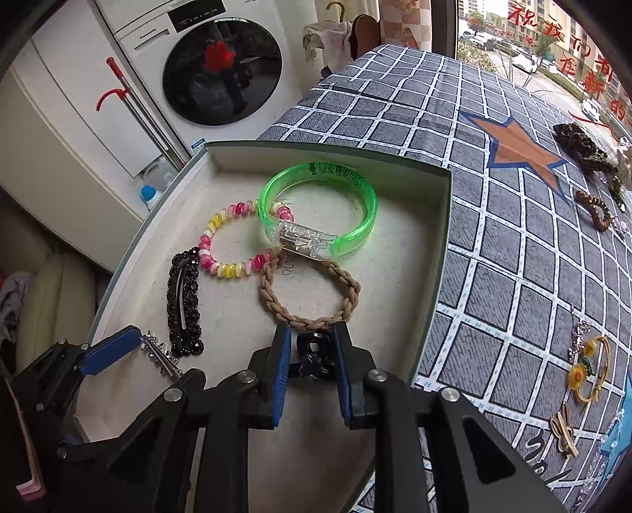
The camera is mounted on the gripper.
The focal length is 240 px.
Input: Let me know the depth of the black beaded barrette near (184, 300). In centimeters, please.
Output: The camera is 14.9 centimeters from the black beaded barrette near (184, 300).
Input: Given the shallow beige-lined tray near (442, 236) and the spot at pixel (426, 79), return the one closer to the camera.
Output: It's the shallow beige-lined tray near (442, 236).
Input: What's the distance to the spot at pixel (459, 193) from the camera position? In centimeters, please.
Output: 15.6 centimeters from the camera.
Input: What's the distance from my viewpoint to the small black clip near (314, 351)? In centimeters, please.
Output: About 11.7 centimeters.
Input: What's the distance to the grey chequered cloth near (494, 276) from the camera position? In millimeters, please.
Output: Roughly 125 millimeters from the viewpoint.
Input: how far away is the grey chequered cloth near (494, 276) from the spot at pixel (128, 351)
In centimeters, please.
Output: Just about 26.4 centimeters.
